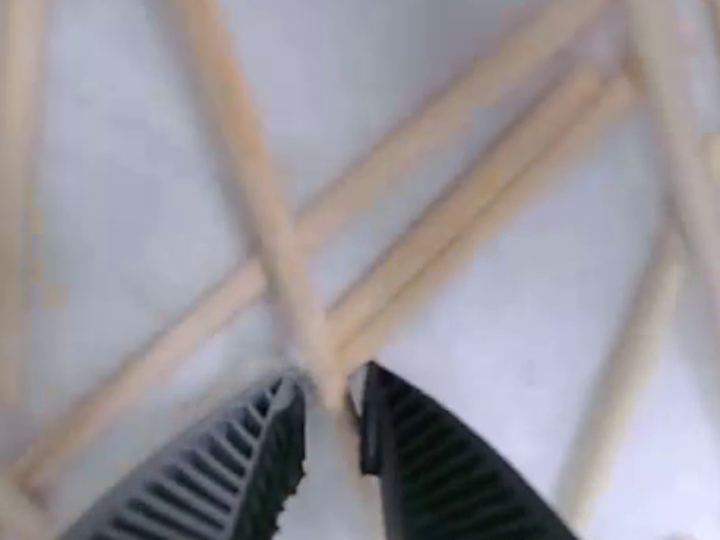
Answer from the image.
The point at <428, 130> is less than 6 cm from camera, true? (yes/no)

no

